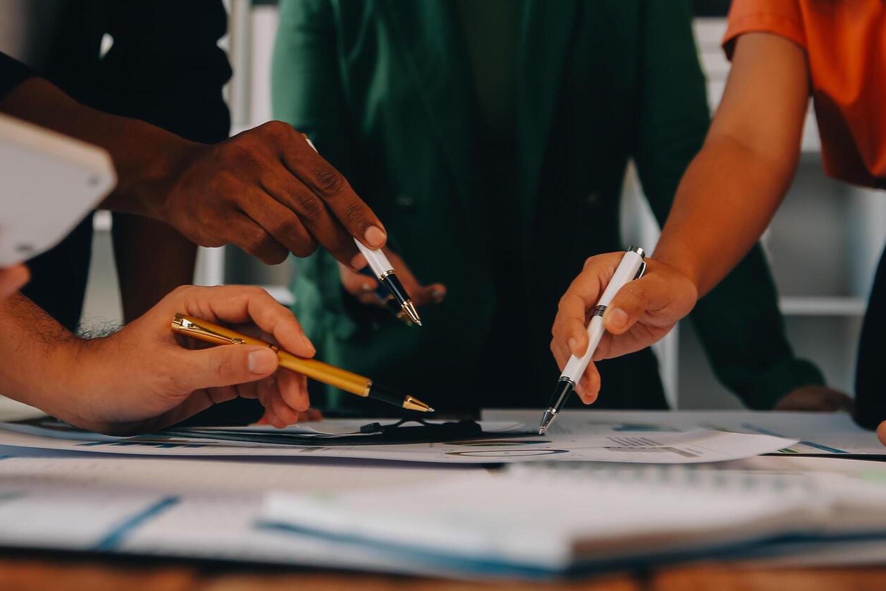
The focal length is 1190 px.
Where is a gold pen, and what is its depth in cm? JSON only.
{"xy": [299, 363], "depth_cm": 58.2}
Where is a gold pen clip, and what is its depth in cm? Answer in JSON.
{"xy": [202, 331], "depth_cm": 58.3}
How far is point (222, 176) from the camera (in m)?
0.67
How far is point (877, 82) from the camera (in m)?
0.74
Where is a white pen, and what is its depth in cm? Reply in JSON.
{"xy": [594, 334], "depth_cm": 60.4}
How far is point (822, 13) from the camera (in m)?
0.74
